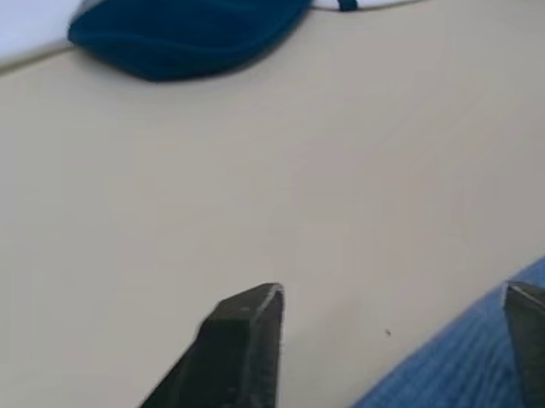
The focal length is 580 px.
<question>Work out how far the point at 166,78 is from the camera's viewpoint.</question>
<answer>~219 mm.</answer>
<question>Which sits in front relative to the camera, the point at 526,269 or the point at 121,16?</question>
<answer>The point at 526,269.</answer>
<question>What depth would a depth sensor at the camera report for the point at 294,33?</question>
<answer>~245 mm.</answer>
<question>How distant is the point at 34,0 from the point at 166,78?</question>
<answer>~81 mm.</answer>
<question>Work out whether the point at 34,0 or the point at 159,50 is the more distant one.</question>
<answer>The point at 34,0.</answer>
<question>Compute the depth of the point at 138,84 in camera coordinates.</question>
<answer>~219 mm.</answer>
